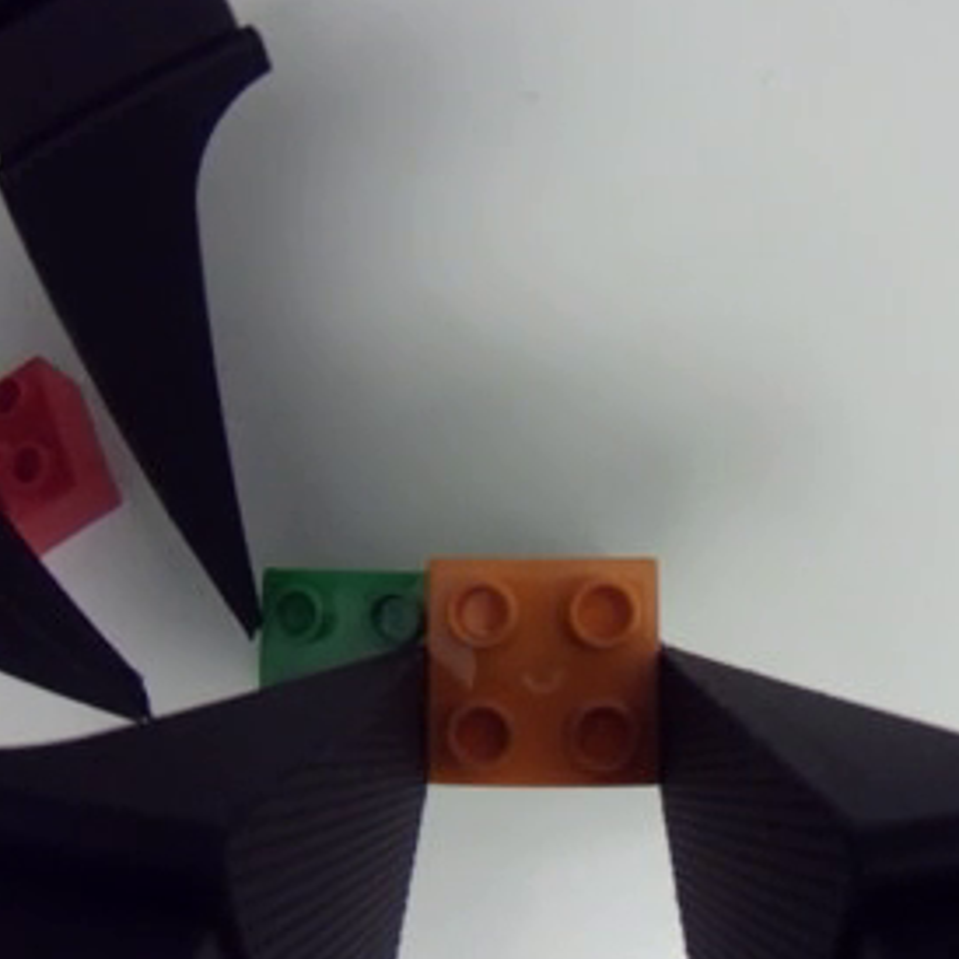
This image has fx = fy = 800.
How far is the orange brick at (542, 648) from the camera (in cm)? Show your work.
True size ≈ 3.1 cm
Edge pixels: (542, 561), (542, 785)
Size in the image = 785 - 561 = 224 px
Depth = focal length × true size / size in the image = 800 × 3.1 / 224 = 11.1 cm
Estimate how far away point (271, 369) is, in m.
0.158
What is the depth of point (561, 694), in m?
0.105
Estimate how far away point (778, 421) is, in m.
0.161
